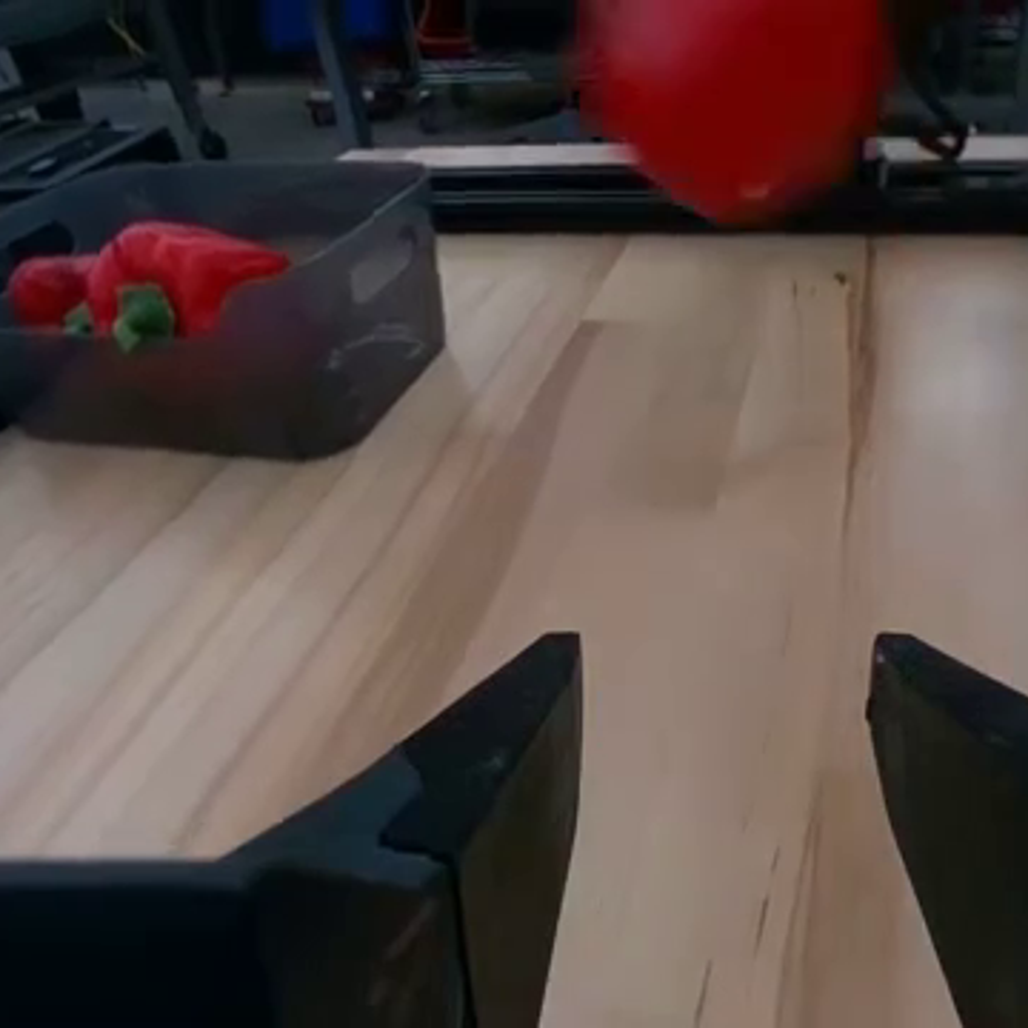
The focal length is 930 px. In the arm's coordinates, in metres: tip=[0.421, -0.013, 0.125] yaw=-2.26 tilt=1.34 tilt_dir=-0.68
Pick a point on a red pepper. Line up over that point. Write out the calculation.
Red pepper: pixel (187, 258)
Where the gripper would land: below the image
Gap right in the image ≈ -0.197 m
Gap up in the image ≈ 0.280 m
Image right, in the arm's axes = (cos(yaw), sin(yaw)) = (cos(-2.26), sin(-2.26)) = (-0.636, -0.772)
Image up, in the arm's axes = (-sin(yaw), cos(yaw)) = (0.772, -0.636)
Move = gap right × image right + gap up × image up = -0.197 × (-0.636, -0.772) + 0.280 × (0.772, -0.636) = (0.341, -0.026) m
Target = tip + move = (0.421, -0.013) + (0.341, -0.026) = (0.762, -0.039) m
Distance to move = √(0.341² + (-0.026)²) = 0.342 m
Lined up before moving (within 0.02 m)? 0.342 ≥ 0.02, so no
